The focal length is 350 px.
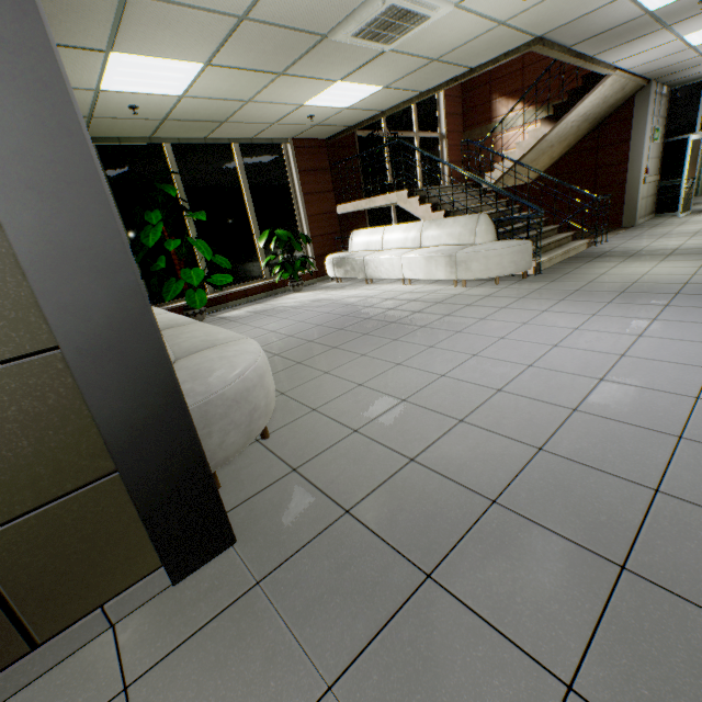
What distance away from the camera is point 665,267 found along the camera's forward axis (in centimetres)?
509

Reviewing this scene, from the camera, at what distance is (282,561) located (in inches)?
61.0

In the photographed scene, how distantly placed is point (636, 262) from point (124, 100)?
7855 millimetres

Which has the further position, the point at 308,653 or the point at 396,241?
the point at 396,241

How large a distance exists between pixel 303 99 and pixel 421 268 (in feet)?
11.1

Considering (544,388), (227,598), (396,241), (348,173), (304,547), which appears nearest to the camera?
(227,598)

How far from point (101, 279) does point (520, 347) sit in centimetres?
321

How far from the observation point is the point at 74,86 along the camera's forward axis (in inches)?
160

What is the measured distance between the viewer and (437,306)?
505 centimetres

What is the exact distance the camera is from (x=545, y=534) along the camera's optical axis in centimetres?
147

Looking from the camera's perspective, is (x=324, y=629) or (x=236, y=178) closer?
(x=324, y=629)

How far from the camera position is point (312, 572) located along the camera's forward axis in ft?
4.85

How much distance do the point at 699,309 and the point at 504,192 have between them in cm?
356

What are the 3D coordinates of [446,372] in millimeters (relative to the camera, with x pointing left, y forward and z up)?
(-828, 3027, -184)

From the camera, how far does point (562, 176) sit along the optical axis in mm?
10273

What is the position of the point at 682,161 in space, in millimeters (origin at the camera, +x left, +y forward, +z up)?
(-9195, 9727, 5243)

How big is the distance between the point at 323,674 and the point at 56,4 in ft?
15.4

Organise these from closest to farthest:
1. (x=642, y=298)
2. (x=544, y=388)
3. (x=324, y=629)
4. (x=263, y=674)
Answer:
(x=263, y=674) → (x=324, y=629) → (x=544, y=388) → (x=642, y=298)

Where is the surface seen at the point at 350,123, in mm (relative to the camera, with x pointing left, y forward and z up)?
(12, 7598, 4927)

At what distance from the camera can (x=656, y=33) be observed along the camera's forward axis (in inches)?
215

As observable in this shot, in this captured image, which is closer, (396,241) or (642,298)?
(642,298)

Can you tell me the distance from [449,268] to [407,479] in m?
4.76

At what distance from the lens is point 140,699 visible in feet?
3.77
